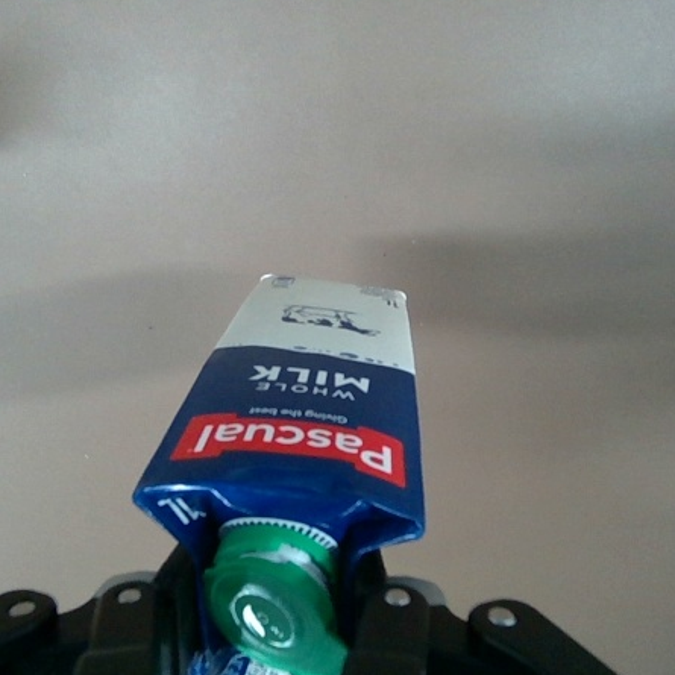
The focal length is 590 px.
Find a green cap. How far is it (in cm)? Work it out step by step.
Location: (269, 580)
Endpoints: (264, 519), (281, 668)
Size in pixels = √((281 − 264)² + (668 − 519)²) = 150 px
Physical size ≈ 3.4 cm
Depth = focal length × physical size ÷ size in pixels = 590 × 3.4 ÷ 150 = 13.4 cm
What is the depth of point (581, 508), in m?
0.576
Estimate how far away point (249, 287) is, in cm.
50.9
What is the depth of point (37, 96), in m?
0.459
